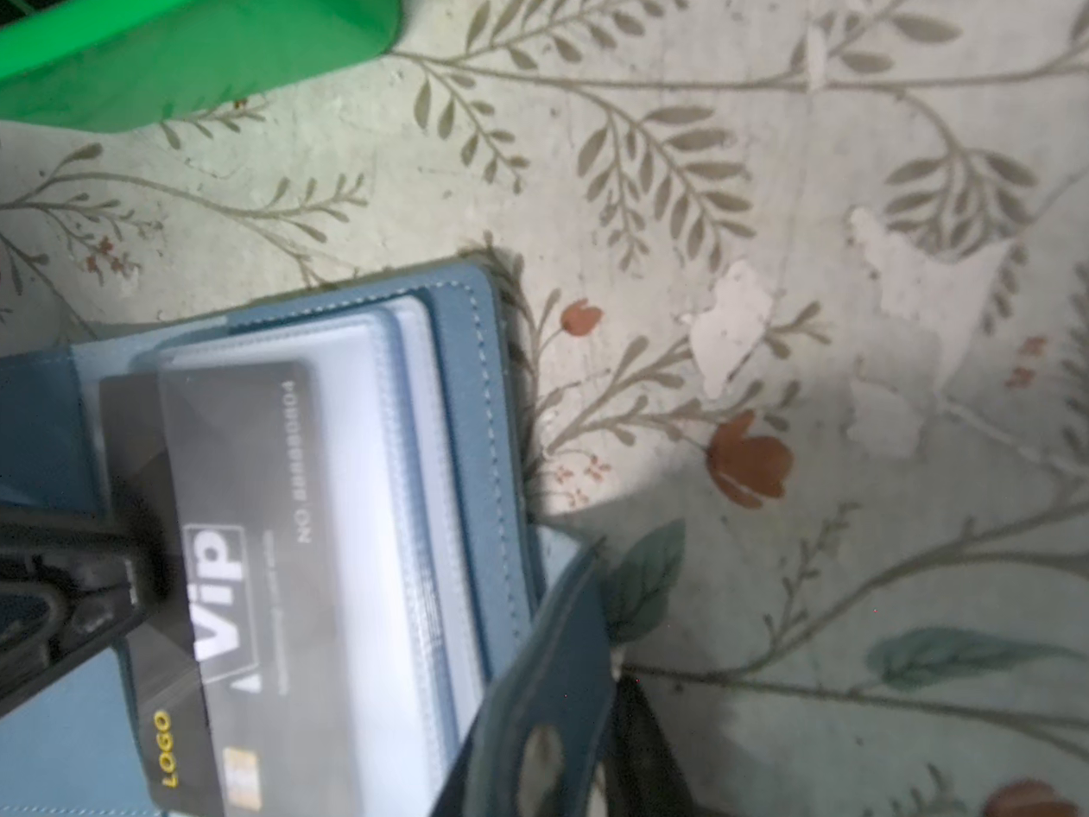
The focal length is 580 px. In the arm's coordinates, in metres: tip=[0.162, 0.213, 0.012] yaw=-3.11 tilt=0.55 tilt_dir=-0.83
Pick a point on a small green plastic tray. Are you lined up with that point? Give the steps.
Small green plastic tray: pixel (269, 0)
Going straight down, the gripper lands at: (571, 694)
Gap right in the picture ≈ -0.032 m
Gap up in the picture ≈ 0.099 m
Picture right, in the arm's axes = (cos(yaw), sin(yaw)) = (cos(-3.11), sin(-3.11)) = (-1.000, -0.032)
Picture up, in the arm's axes = (-sin(yaw), cos(yaw)) = (0.032, -1.000)
Move = gap right * picture right + gap up * picture up = -0.032 * (-1.000, -0.032) + 0.099 * (0.032, -1.000) = (0.035, -0.098) m
Goal = tip + move = (0.162, 0.213) + (0.035, -0.098) = (0.197, 0.115) m
Length of the move = sqrt(0.035^2 + (-0.098)^2) = 0.104 m
Lined up (within 0.02 m)? 0.104 >= 0.02, so no
